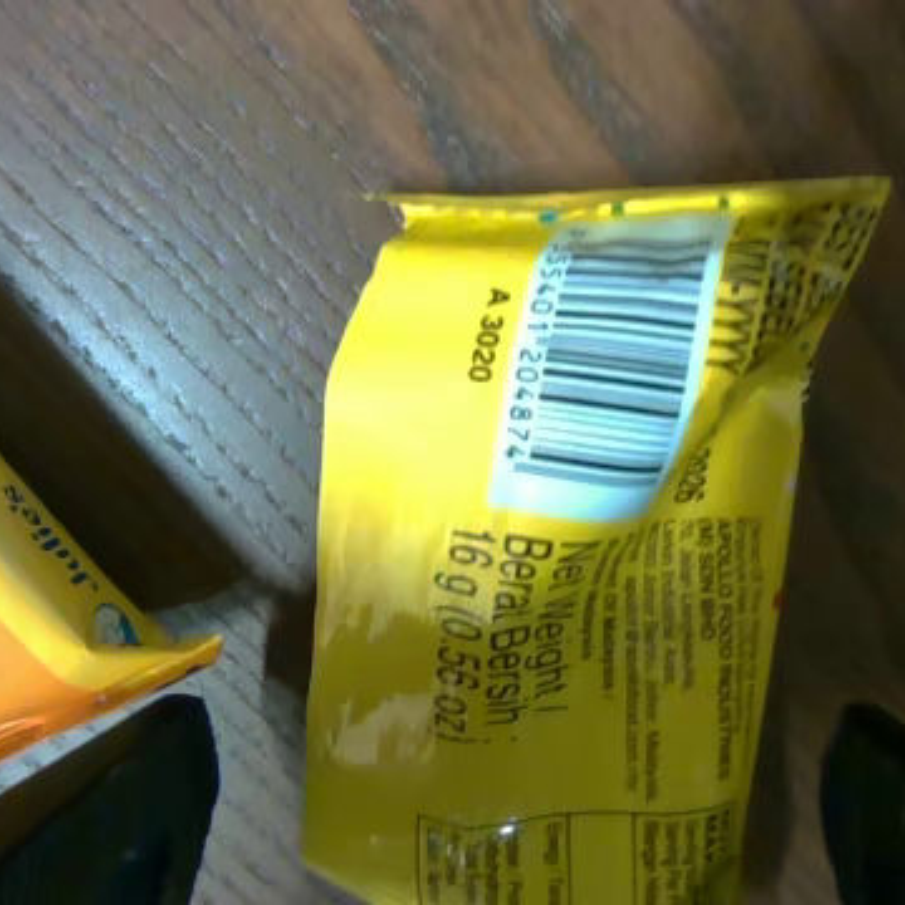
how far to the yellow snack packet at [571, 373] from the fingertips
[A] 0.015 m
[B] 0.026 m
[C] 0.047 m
C
